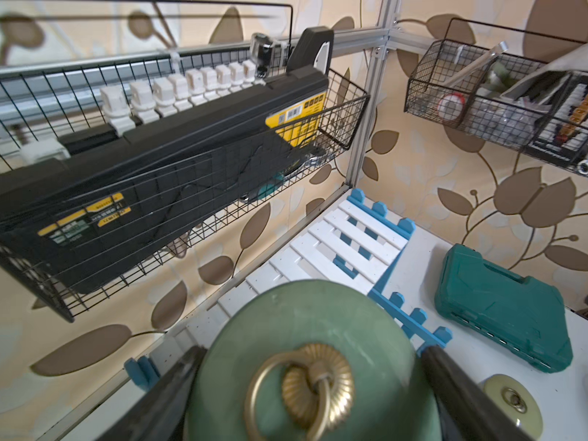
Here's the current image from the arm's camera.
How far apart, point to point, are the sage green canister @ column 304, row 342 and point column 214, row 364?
2.9cm.
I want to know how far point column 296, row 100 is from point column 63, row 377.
48.6cm.
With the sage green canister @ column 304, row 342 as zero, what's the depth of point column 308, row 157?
23.7cm.
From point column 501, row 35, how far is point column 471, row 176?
29.9cm.
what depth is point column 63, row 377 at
38.7cm.
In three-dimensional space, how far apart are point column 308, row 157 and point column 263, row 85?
12.3cm.
